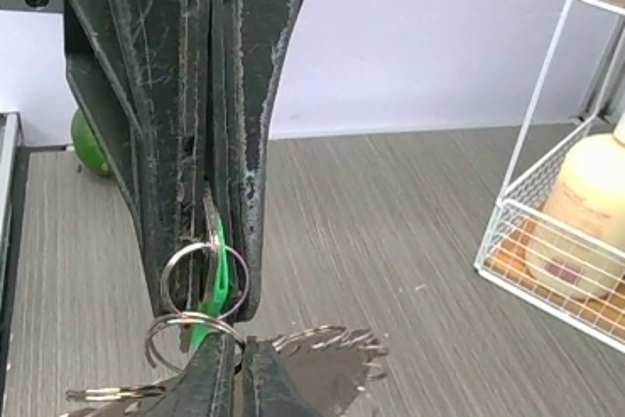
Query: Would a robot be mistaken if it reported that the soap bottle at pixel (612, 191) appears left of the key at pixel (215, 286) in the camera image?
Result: yes
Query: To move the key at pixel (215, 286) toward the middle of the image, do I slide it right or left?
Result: right
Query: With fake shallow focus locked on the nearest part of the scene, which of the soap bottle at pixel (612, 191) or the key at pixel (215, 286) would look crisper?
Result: the key
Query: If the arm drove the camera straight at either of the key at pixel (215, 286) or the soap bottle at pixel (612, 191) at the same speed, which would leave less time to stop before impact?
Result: the key
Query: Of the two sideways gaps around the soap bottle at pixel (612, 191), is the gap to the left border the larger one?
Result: yes
